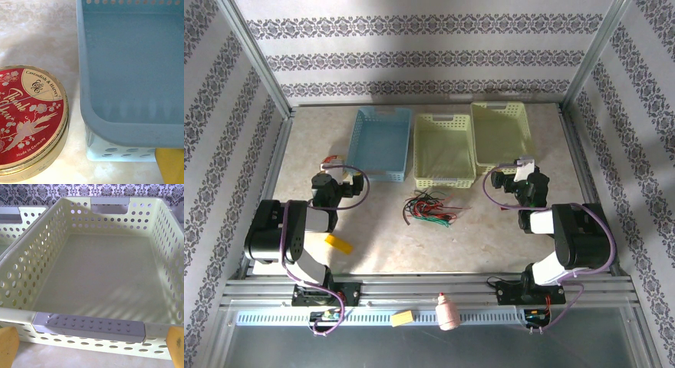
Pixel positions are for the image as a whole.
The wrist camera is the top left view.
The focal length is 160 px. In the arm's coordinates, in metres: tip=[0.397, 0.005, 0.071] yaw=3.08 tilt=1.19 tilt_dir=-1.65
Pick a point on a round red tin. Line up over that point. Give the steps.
Round red tin: at (6, 118)
Spot straight below the gripper: (71, 172)
Error right in the image ≈ -0.053 m
Error up in the image ≈ 0.028 m
Image right, in the arm's axes = (cos(yaw), sin(yaw)) = (cos(3.08), sin(3.08)) = (-0.998, 0.062)
Image up, in the arm's axes = (-sin(yaw), cos(yaw)) = (-0.062, -0.998)
Move = error right × image right + error up × image up = -0.053 × (-0.998, 0.062) + 0.028 × (-0.062, -0.998) = (0.051, -0.031) m
New position = tip + move = (0.397, 0.005) + (0.051, -0.031) = (0.448, -0.026) m
Length of the move = √(0.051² + (-0.031)²) = 0.060 m
Lined up already (within 0.02 m)? 0.060 ≥ 0.02, so no
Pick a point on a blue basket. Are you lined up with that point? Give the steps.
Blue basket: at (142, 68)
Spot straight below the gripper: (71, 172)
Error right in the image ≈ 0.092 m
Error up in the image ≈ 0.124 m
Image right, in the arm's axes = (cos(yaw), sin(yaw)) = (cos(3.08), sin(3.08)) = (-0.998, 0.062)
Image up, in the arm's axes = (-sin(yaw), cos(yaw)) = (-0.062, -0.998)
Move = error right × image right + error up × image up = 0.092 × (-0.998, 0.062) + 0.124 × (-0.062, -0.998) = (-0.100, -0.118) m
New position = tip + move = (0.397, 0.005) + (-0.100, -0.118) = (0.297, -0.113) m
Length of the move = √((-0.100)² + (-0.118)²) = 0.155 m
Lined up (within 0.02 m)? 0.155 ≥ 0.02, so no
